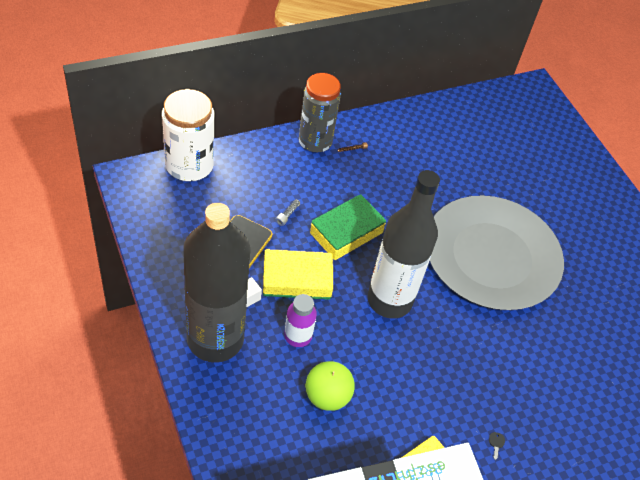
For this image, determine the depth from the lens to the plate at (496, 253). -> 1.45 meters
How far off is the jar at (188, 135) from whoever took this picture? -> 1.38 meters
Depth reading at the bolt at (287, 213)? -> 1.44 meters
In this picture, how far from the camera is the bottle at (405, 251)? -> 1.21 meters
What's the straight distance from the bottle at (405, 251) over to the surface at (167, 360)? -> 0.39 meters
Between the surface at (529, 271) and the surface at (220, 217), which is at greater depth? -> The surface at (529, 271)
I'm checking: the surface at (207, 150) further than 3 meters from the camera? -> Nope
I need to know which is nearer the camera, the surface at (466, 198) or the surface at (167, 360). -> The surface at (167, 360)
